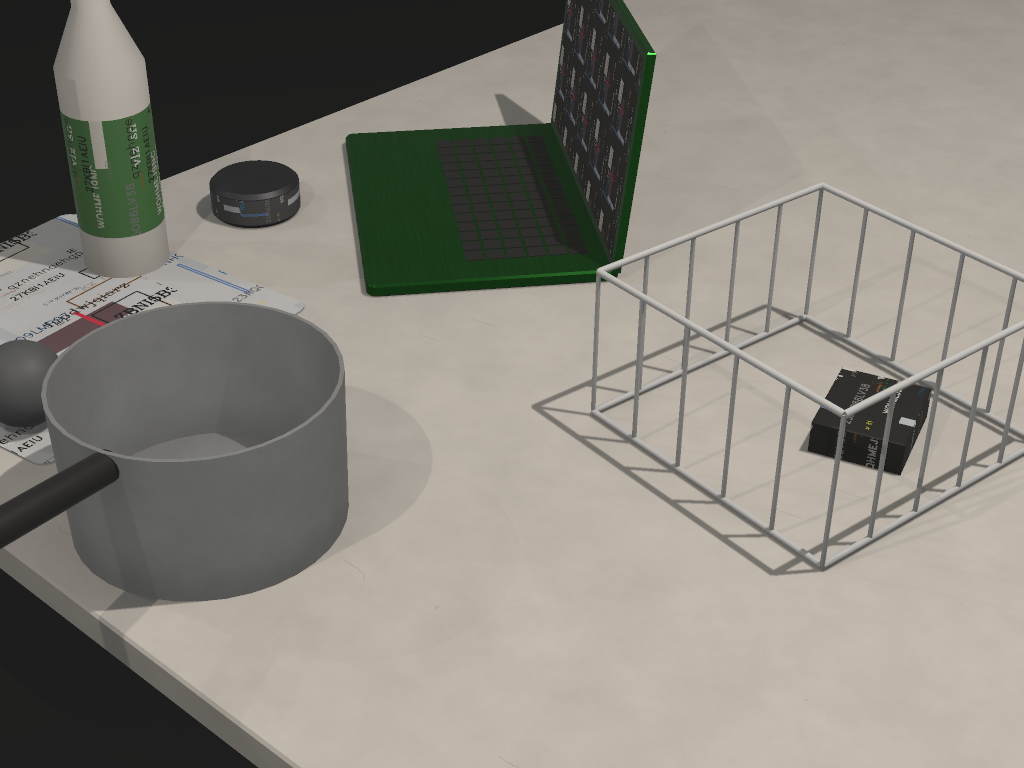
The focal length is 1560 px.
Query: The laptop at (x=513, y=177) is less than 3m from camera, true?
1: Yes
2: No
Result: 1
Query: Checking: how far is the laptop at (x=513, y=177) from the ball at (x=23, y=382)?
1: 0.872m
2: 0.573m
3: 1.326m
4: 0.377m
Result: 2
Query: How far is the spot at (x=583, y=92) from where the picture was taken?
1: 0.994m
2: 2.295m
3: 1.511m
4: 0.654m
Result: 3
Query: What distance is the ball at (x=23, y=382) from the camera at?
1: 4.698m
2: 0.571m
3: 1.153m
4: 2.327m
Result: 3
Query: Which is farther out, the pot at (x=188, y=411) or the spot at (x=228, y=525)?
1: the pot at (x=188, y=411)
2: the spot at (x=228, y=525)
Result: 1
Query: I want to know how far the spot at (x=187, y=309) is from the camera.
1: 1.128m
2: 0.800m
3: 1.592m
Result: 1
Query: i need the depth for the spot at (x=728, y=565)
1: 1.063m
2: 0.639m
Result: 1
